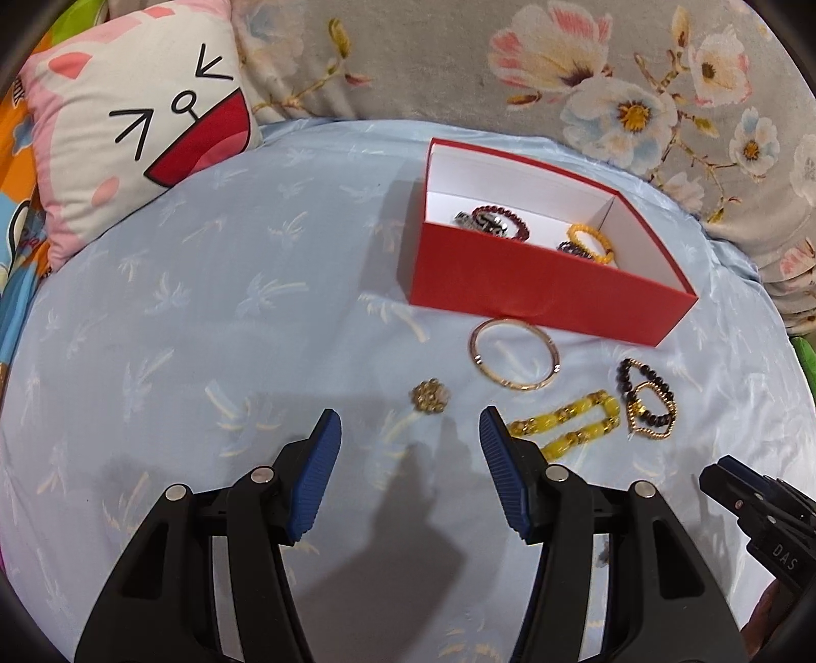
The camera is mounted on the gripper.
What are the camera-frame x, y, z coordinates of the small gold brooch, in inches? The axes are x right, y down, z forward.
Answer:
(0.4, 1.4, 6.5)
